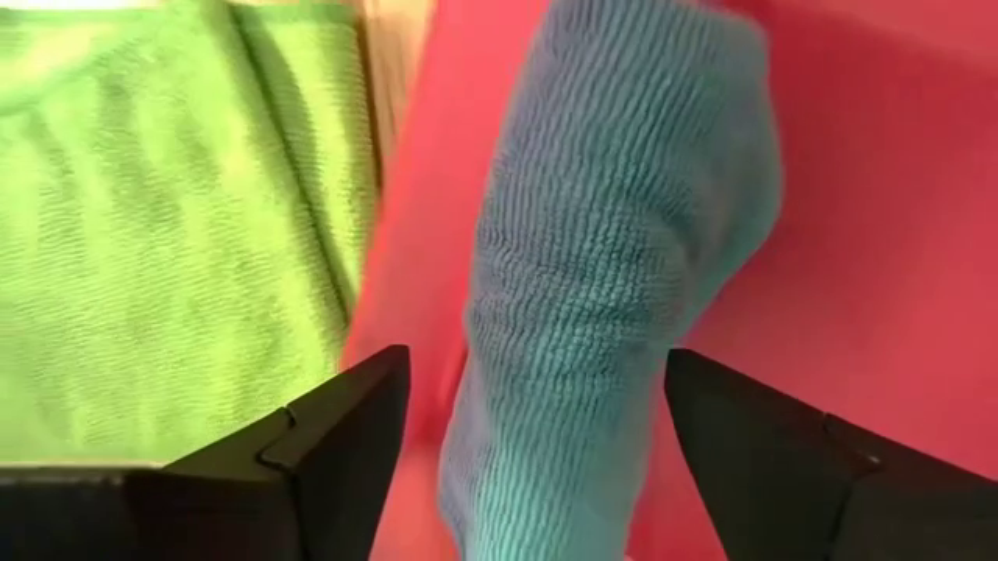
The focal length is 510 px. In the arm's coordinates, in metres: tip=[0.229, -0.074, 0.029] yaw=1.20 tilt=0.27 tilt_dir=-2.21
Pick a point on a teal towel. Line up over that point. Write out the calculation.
Teal towel: at (608, 265)
Spot straight below the gripper: (550, 373)
Gap right in the image ~ 0.012 m
Gap up in the image ~ 0.025 m
Image right, in the arm's axes = (cos(yaw), sin(yaw)) = (cos(1.20), sin(1.20)) = (0.362, 0.932)
Image up, in the arm's axes = (-sin(yaw), cos(yaw)) = (-0.932, 0.362)
Move = gap right * image right + gap up * image up = 0.012 * (0.362, 0.932) + 0.025 * (-0.932, 0.362) = (-0.019, 0.020) m
New position = tip + move = (0.229, -0.074) + (-0.019, 0.020) = (0.210, -0.054) m
Distance to move = sqrt((-0.019)**2 + 0.020**2) = 0.028 m
Lined up before moving (within 0.02 m)? 0.028 >= 0.02, so no
